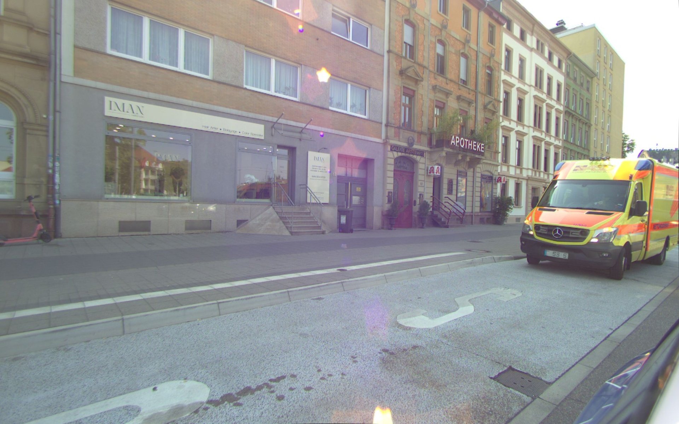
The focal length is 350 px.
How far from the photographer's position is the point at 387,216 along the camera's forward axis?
18.7 meters

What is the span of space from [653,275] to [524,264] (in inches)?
109

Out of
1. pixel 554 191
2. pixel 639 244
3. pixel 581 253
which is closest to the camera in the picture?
pixel 581 253

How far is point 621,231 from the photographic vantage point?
7130mm

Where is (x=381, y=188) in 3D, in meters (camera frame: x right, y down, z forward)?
(2.48, -0.97, 18.65)

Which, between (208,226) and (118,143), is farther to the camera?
(118,143)

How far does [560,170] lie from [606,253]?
2.82 metres

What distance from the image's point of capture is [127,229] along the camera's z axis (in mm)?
11145

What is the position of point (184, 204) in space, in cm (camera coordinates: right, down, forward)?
(-525, -10, 1221)

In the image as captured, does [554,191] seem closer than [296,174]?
Yes

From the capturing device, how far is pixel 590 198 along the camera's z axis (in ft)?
30.3

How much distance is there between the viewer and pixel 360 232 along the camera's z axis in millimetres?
15529

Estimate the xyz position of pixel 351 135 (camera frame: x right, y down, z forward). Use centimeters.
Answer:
(82, -342, 1714)

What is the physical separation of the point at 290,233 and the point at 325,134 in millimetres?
5360

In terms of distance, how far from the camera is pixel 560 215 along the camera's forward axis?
785 centimetres

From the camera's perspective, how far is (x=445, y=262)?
7.38 metres

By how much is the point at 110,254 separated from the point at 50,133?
477cm

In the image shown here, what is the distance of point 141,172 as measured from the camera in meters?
16.5

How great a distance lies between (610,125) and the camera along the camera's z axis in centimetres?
4607

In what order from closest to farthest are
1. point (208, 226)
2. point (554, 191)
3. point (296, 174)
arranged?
point (554, 191) < point (208, 226) < point (296, 174)

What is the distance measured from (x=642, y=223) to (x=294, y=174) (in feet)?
37.8

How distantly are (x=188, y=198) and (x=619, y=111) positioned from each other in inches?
2324

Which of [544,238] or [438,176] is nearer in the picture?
[544,238]
